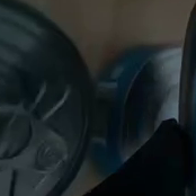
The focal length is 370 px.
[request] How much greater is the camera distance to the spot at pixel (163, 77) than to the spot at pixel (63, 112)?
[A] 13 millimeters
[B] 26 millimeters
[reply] [B]
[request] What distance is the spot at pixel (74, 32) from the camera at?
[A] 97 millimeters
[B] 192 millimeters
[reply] [B]
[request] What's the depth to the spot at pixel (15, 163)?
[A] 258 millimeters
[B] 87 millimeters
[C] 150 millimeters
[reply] [C]
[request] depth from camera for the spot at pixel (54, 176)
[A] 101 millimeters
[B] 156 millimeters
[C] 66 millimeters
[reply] [B]
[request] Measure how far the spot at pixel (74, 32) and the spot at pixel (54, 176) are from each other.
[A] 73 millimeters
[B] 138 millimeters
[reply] [A]
